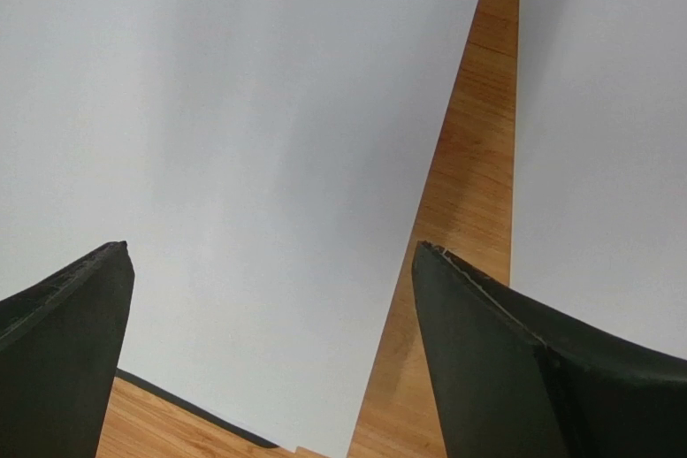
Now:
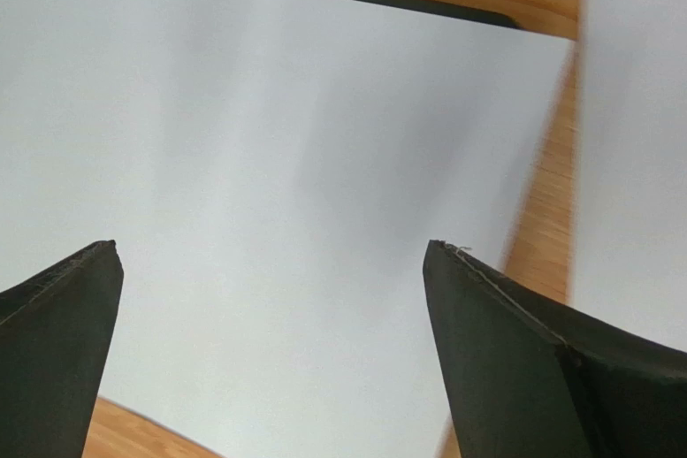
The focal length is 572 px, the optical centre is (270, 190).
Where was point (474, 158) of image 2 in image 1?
[414, 40]
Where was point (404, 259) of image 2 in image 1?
[343, 157]
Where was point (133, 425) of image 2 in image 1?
hidden
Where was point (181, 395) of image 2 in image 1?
hidden
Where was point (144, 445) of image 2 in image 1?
hidden
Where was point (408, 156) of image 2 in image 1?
[344, 41]
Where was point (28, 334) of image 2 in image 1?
on the gripper
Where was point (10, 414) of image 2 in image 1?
on the gripper
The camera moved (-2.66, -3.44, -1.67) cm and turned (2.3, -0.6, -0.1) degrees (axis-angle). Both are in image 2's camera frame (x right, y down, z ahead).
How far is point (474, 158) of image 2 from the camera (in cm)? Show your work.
Match in image 1: (414, 40)
Lens distortion: small
Corrected for the turn = (414, 40) rotated by (-2.3, 0.6, 0.1) degrees = (419, 64)
Disparity in y = 64 - 158 = -94 px
Pixels from centre = 64 - 190 = -126 px
Depth = (focal length · move down - pixels from centre · move ahead) / disparity = (572 · (-3.44) - (-126) · (-1.67)) / (-94) = (-1967.68 - 210.42) / (-94) = -2178.1 / (-94) = 23.2 cm
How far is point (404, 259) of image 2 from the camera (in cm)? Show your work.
Match in image 1: (343, 157)
Lens distortion: small
Corrected for the turn = (343, 157) rotated by (-2.3, 0.6, 0.1) degrees = (349, 180)
Disparity in y = 180 - 259 = -79 px
Pixels from centre = 180 - 190 = -10 px
Depth = (focal length · move down - pixels from centre · move ahead) / disparity = (572 · (-3.44) - (-10) · (-1.67)) / (-79) = (-1967.68 - 16.7) / (-79) = -1984.38 / (-79) = 25.1 cm
